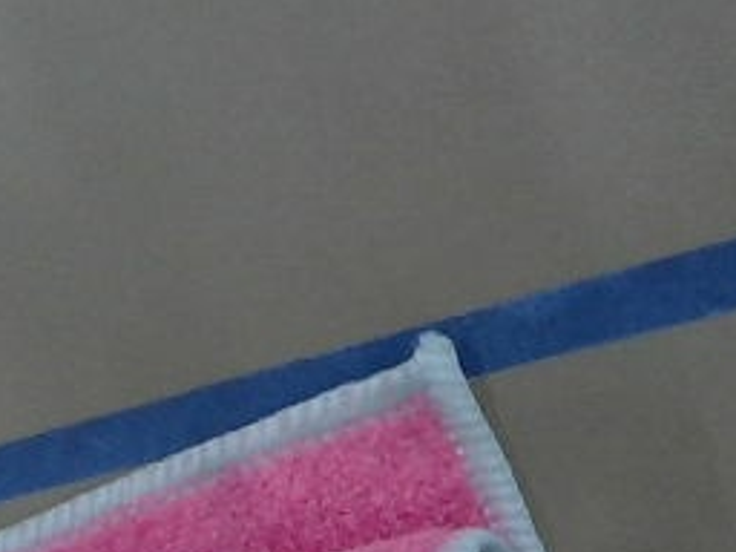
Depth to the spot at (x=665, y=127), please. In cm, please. 20.2 cm
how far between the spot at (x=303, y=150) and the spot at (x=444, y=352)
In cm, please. 4.1 cm
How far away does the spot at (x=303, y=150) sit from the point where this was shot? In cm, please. 22.3 cm
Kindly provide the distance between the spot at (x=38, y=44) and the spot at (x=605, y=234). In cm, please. 10.8 cm
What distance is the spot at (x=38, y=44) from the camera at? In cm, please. 23.8 cm
